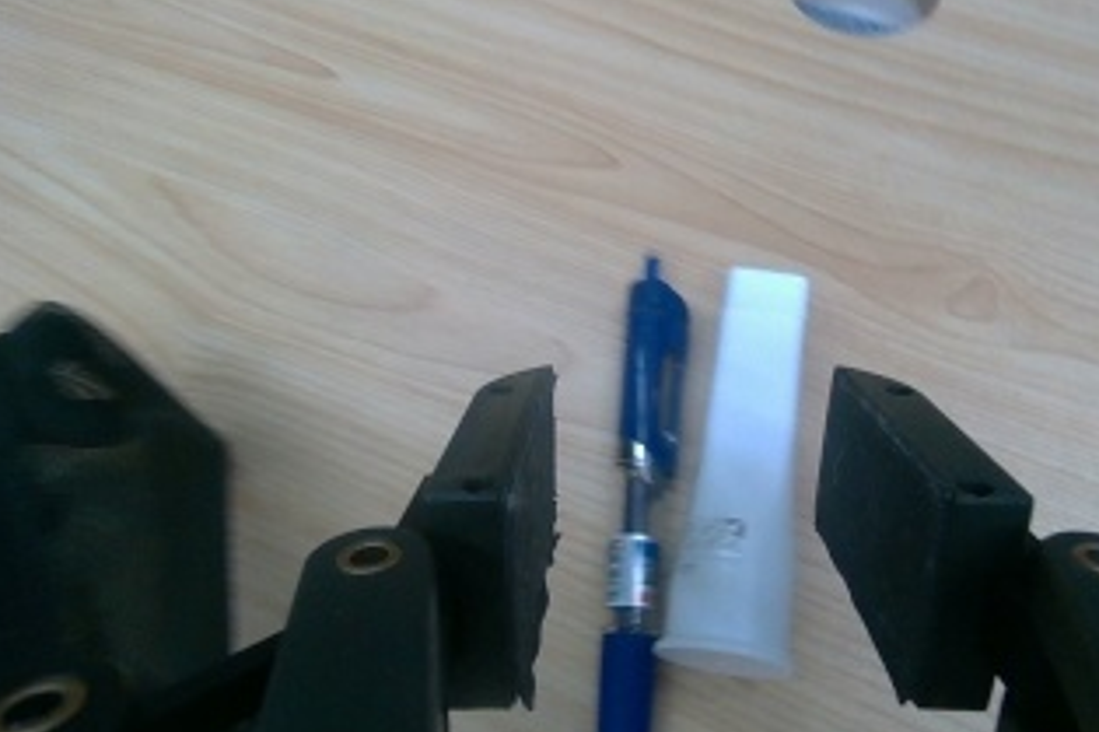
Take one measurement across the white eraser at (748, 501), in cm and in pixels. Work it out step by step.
True size ≈ 8.9 cm
Edges: (720, 672), (786, 274)
Apparent size = √((786 - 720)² + (672 - 274)²) = 403 px
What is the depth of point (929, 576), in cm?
7.4
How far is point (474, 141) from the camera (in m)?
0.225
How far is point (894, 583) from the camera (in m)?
0.082
